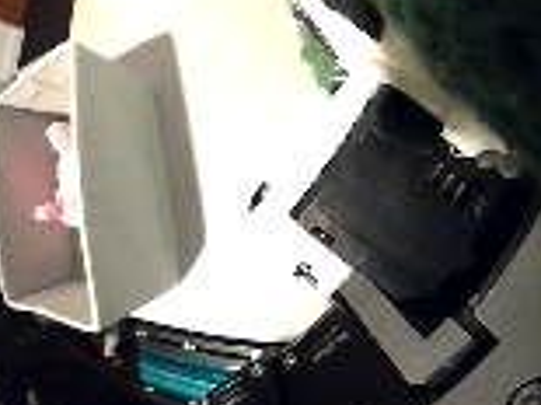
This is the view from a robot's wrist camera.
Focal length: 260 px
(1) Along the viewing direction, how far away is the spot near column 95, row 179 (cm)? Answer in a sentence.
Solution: It's 23.3 cm away.
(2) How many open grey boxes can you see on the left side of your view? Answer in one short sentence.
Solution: There is one open grey box on the left.
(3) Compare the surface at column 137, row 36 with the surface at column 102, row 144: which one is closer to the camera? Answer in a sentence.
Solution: It's the surface at column 102, row 144.
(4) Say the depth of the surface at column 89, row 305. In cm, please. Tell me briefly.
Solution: About 27.3 cm.
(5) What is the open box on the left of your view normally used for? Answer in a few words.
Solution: Holding or storing things
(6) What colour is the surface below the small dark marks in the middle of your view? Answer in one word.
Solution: White
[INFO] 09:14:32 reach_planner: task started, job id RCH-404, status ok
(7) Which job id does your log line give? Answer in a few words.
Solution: Job id RCH-404
